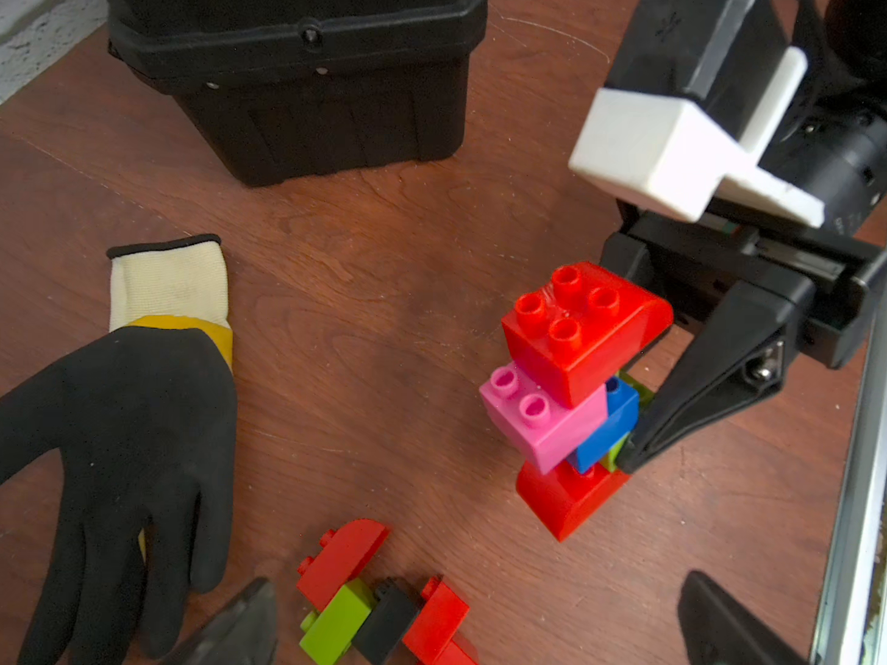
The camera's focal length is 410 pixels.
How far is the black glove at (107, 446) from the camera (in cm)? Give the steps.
Actual size ≈ 14.6 cm
Opposite edges: (31, 378), (226, 554)
Size in the image = √((226 − 31)² + (554 − 378)²) = 263 px
Depth = focal length × actual size / size in the image = 410 × 14.6 / 263 = 22.8 cm
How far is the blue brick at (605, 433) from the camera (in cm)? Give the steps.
Actual size ≈ 3.2 cm
Opposite edges: (585, 472), (630, 386)
Size in the image = √((630 − 585)² + (472 − 386)²) = 97 px
Depth = focal length × actual size / size in the image = 410 × 3.2 / 97 = 13.5 cm
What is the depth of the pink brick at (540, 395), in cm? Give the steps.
Actual size ≈ 3.1 cm
Opposite edges: (512, 363), (582, 441)
Size in the image = √((582 − 512)² + (441 − 363)²) = 105 px
Depth = focal length × actual size / size in the image = 410 × 3.1 / 105 = 12.1 cm
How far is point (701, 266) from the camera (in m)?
0.161
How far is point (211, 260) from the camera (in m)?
0.288
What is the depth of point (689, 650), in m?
0.090
